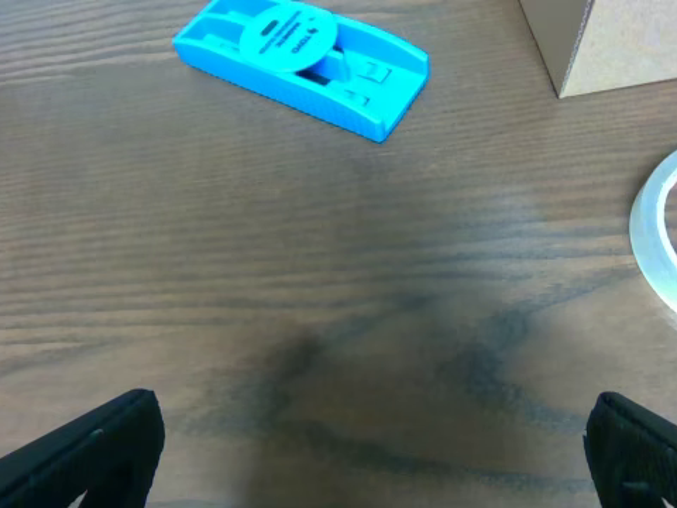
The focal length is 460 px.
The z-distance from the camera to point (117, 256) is 9.1 inches.
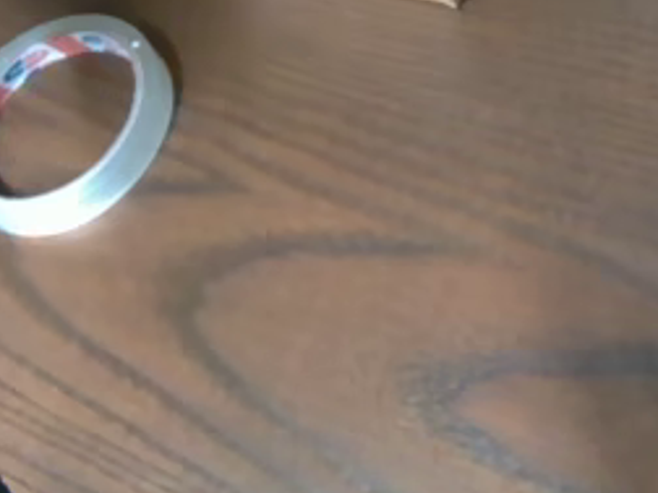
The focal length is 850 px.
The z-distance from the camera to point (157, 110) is 13.1 inches.
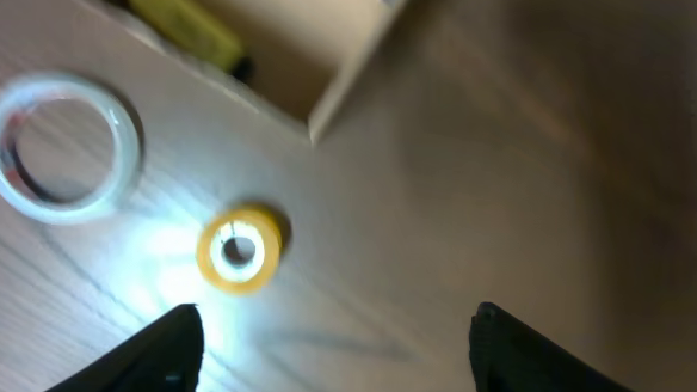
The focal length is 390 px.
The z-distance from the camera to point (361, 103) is 10.4 inches.
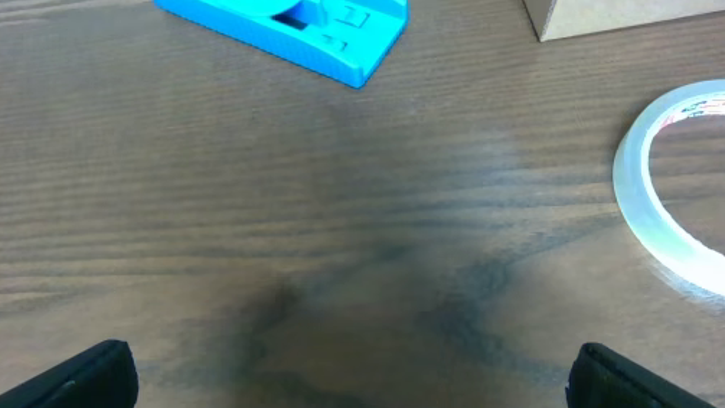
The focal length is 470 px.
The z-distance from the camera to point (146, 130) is 9.3 inches.
